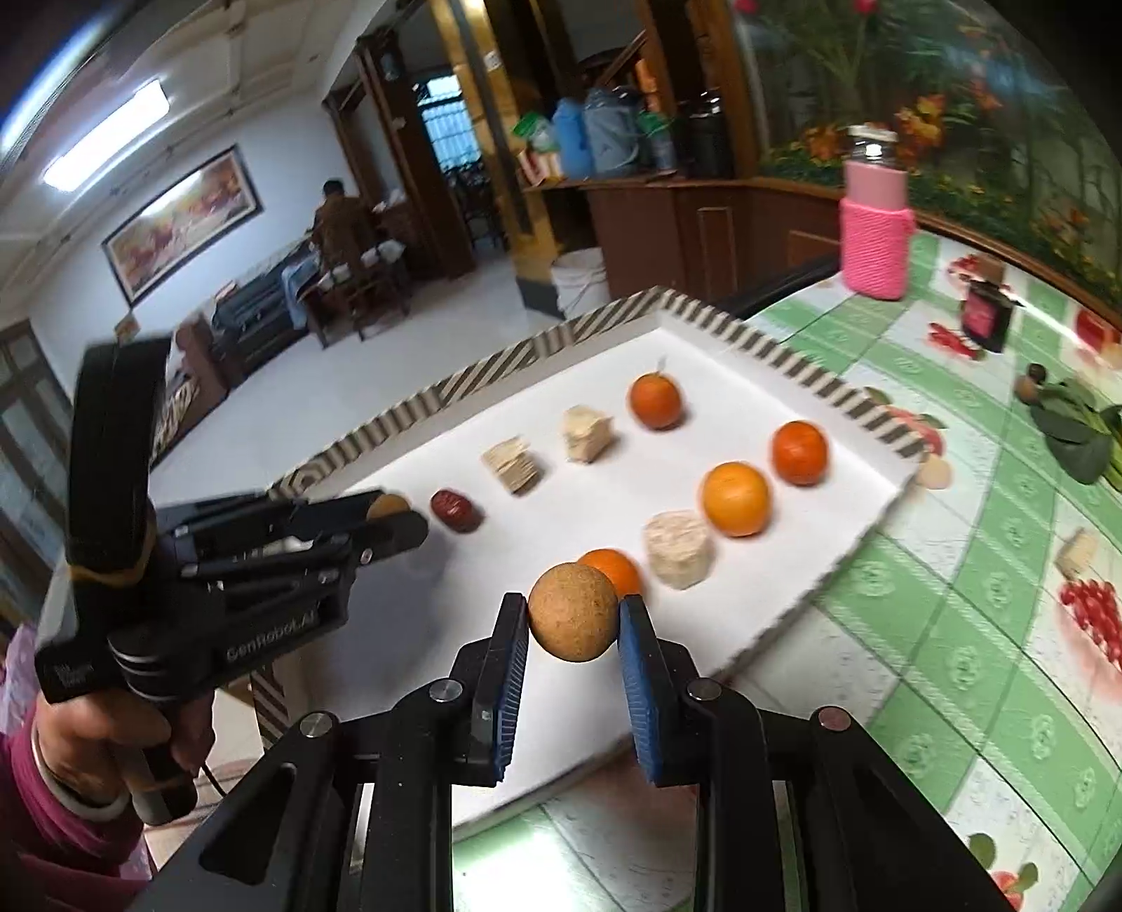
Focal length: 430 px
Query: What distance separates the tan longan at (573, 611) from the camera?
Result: Approximately 109 mm.
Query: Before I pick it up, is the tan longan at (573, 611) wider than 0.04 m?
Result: No.
